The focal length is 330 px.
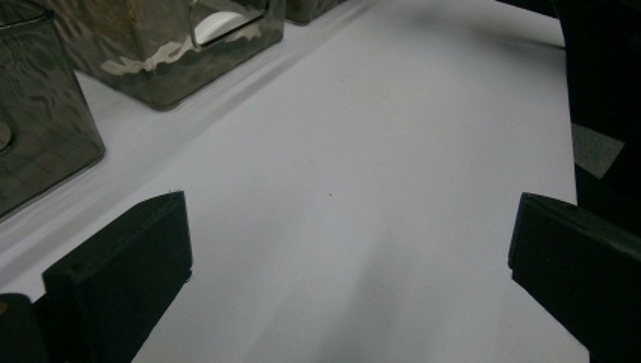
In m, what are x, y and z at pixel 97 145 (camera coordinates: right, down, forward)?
(-0.119, -0.019, 0.175)

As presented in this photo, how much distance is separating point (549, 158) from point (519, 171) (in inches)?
1.44

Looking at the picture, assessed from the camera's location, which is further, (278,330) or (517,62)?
(517,62)

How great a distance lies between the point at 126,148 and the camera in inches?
7.42

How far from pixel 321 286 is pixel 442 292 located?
58mm

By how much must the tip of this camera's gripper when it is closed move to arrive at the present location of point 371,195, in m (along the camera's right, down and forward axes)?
(0.020, 0.002, 0.078)

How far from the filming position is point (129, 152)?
18.8 centimetres

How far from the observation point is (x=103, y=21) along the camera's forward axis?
181mm

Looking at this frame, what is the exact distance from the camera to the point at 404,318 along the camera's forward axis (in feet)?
0.47

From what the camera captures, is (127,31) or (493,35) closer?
(127,31)

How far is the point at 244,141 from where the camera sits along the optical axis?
206 mm

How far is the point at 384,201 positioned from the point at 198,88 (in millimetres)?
150

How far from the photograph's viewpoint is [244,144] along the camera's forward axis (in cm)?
20.4

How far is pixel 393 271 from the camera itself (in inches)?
6.26

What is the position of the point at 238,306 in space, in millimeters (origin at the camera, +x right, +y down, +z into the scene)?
(-34, 53, 138)

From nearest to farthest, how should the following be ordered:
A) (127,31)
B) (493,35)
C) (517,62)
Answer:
(127,31)
(517,62)
(493,35)

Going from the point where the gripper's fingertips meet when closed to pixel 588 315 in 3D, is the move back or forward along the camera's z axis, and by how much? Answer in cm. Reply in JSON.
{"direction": "back", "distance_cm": 4.5}

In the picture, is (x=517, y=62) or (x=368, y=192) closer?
(x=368, y=192)

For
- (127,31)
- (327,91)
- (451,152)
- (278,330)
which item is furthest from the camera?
(327,91)

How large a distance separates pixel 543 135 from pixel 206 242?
26.2 cm

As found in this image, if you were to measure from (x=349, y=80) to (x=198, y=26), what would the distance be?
0.401 feet

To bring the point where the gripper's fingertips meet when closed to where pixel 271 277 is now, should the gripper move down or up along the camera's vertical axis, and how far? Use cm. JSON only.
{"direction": "down", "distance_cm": 3.7}

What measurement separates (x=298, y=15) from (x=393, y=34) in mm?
103

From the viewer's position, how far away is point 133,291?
0.206 feet

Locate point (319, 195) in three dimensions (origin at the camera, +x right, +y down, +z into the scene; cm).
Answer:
(0.0, 0.8, 18.5)

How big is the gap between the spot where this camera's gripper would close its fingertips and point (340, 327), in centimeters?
6.1

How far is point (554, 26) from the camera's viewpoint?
1.436 ft
